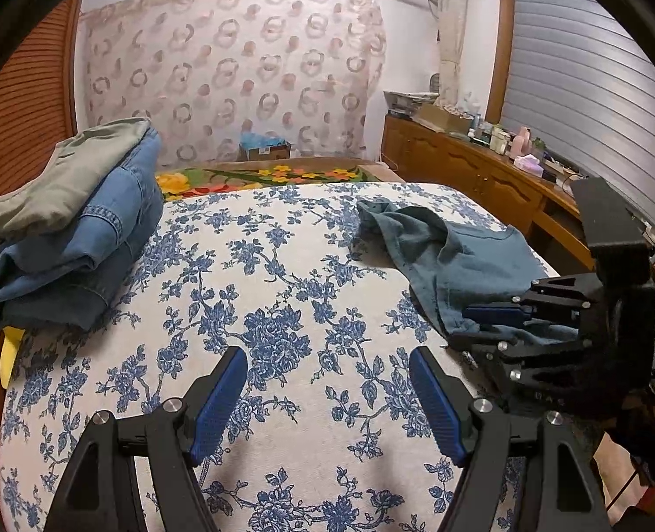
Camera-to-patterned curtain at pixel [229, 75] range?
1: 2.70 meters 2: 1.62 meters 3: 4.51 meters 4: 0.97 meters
2
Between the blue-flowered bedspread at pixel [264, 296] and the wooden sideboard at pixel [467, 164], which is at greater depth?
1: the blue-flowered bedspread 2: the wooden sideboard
2
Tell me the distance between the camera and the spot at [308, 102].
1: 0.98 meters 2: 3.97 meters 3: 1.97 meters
3
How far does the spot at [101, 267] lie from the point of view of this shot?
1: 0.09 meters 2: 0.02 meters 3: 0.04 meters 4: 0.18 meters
4
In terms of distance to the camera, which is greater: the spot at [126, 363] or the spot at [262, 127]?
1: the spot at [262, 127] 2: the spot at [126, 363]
1
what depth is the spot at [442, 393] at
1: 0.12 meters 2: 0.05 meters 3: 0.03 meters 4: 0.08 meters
4
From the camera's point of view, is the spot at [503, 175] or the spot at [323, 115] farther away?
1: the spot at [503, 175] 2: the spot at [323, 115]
2
